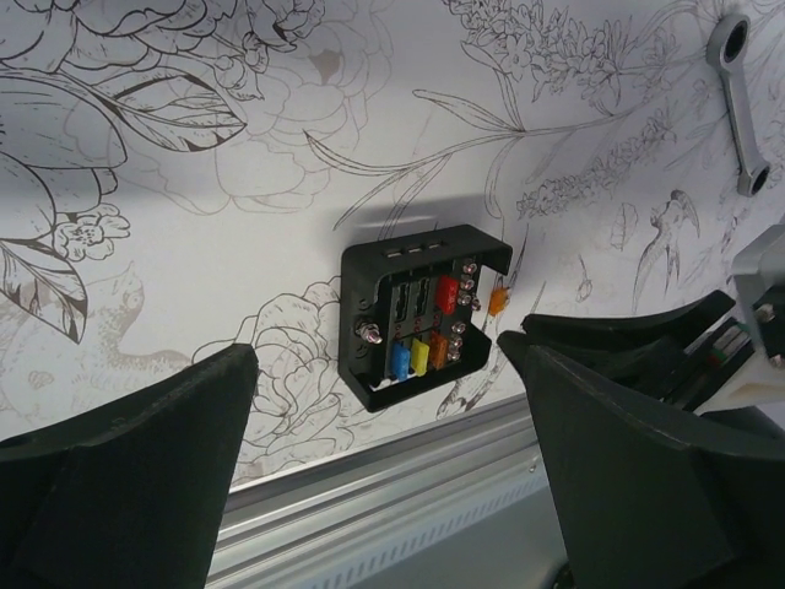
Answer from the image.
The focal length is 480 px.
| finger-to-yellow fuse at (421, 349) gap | 0.111 m |
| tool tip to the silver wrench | 0.361 m |
